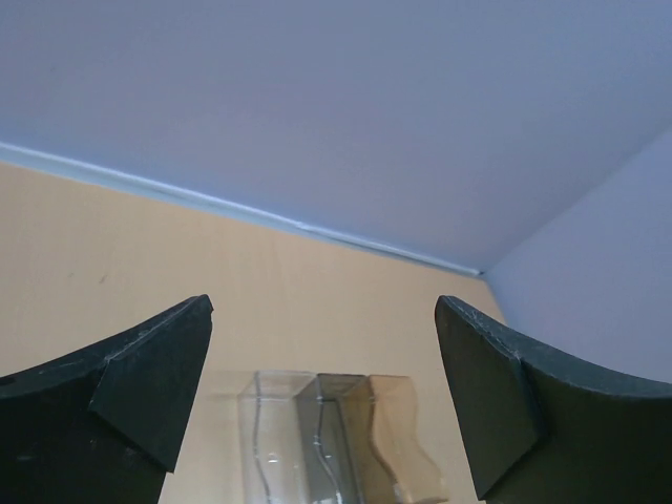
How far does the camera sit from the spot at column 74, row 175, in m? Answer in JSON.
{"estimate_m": 0.559}
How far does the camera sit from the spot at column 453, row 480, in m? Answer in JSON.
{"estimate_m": 0.597}
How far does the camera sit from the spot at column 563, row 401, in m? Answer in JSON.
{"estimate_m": 0.067}
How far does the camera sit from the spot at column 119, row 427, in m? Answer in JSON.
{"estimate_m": 0.089}
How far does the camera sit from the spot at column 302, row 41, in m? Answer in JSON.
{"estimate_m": 0.509}
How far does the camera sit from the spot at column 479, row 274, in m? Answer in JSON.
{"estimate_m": 1.053}
